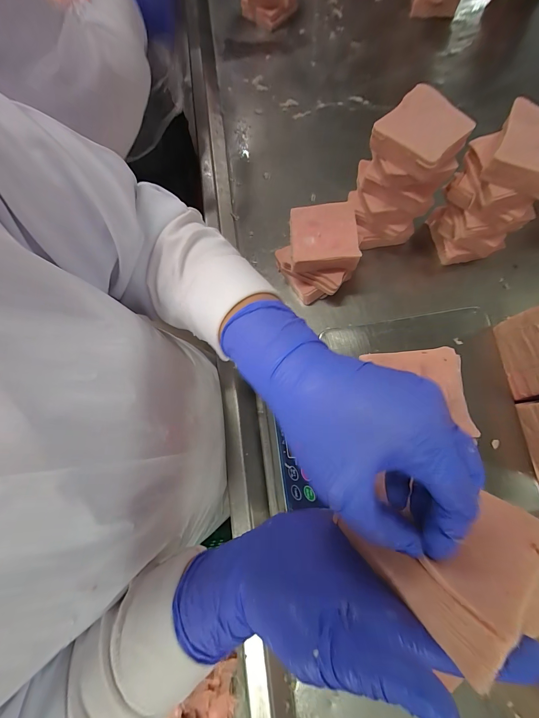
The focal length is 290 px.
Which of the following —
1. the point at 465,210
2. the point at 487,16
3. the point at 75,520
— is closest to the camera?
the point at 75,520

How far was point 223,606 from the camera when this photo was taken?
163 millimetres

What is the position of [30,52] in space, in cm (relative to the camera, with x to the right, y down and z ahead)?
(-17.8, -22.8, 21.5)

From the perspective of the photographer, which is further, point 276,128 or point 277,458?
point 276,128

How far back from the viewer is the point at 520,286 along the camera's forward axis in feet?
1.573

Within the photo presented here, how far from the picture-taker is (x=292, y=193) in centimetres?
56.0

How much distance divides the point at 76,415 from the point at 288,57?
2.870 feet

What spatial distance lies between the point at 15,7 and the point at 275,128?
49.4 cm

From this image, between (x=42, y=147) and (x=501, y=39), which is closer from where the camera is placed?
(x=42, y=147)

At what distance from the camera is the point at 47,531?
0.151 m

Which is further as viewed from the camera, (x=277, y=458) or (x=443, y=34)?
(x=443, y=34)

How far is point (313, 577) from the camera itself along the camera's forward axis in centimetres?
15.1

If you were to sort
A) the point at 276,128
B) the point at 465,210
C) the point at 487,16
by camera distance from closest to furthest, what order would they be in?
the point at 465,210
the point at 276,128
the point at 487,16

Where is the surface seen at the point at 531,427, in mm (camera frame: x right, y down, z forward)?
(292, 76, 321)

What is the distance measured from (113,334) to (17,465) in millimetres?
91

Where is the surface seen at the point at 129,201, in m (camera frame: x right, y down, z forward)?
(-0.105, -0.118, 0.216)

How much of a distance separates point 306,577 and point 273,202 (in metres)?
0.598

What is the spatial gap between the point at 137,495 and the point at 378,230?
0.475m

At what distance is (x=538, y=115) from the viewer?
33.3cm

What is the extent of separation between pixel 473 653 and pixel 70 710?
0.790 ft

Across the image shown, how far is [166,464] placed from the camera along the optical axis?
23.3 cm

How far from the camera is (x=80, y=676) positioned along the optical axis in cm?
19.0

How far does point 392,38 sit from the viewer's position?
0.646 metres
